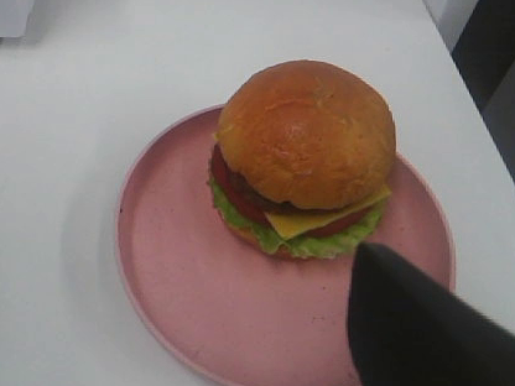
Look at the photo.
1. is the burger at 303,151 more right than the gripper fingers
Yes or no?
yes
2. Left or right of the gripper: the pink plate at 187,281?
right
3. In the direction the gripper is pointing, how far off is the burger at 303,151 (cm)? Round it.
20
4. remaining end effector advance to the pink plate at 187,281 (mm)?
209
